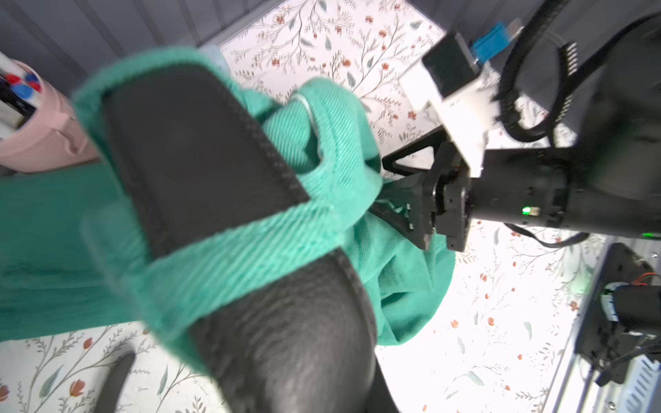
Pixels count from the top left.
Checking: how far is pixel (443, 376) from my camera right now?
0.310 metres
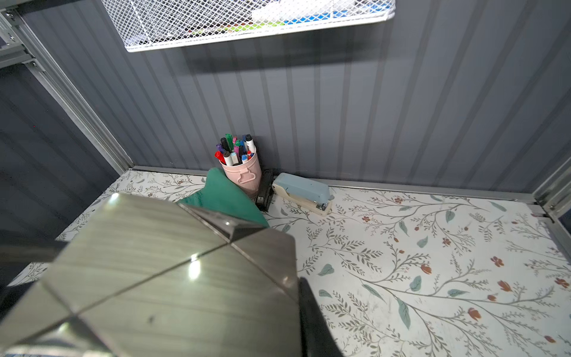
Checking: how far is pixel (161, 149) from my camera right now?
0.668 metres
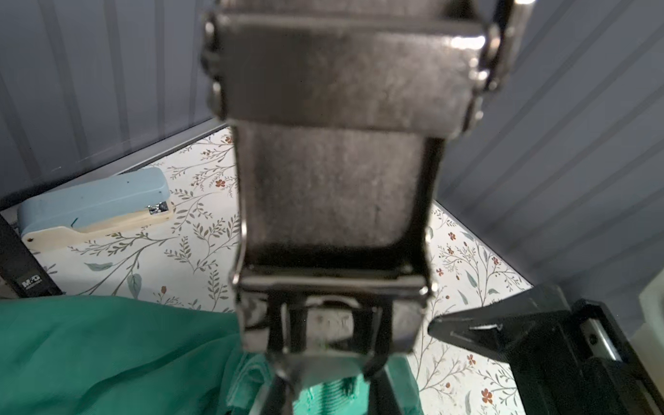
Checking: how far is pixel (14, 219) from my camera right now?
0.364 metres
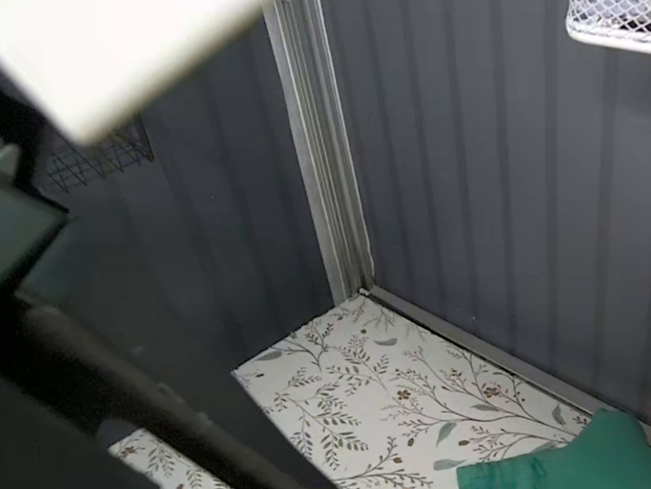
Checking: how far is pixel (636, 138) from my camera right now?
0.445 metres
